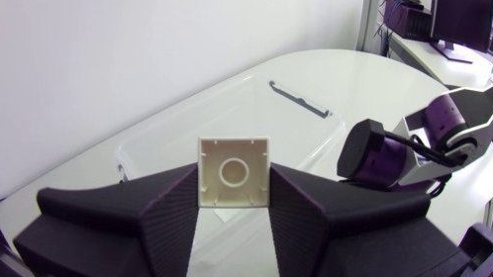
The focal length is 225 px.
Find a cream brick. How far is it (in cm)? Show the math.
Location: (235, 173)
Endpoints: (233, 138), (233, 208)
Size in the image = 208 − 138 = 70 px
Actual size ≈ 3.2 cm
Depth = focal length × actual size / size in the image = 225 × 3.2 / 70 = 10.3 cm
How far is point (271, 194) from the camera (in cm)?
9.2
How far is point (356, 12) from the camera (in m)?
1.175
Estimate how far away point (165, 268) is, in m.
0.051
